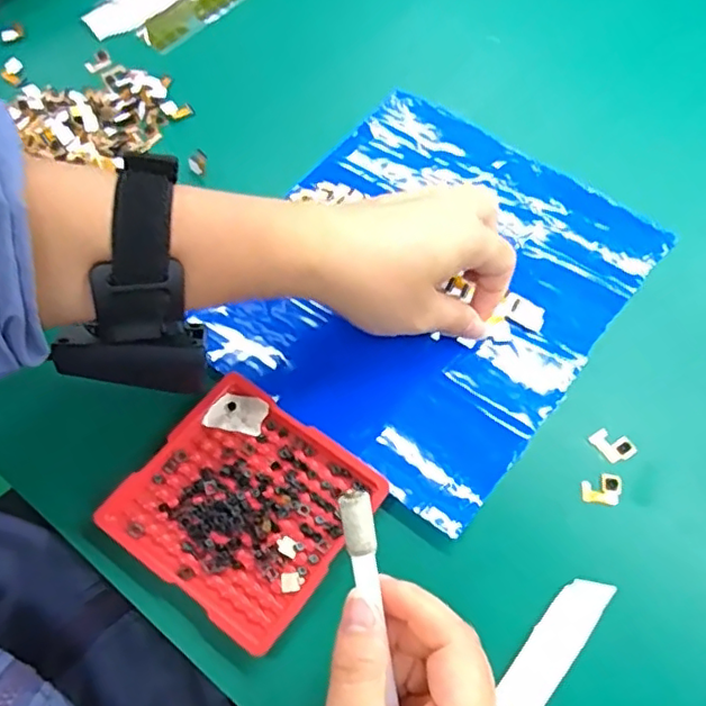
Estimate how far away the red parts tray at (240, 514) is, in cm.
30.3
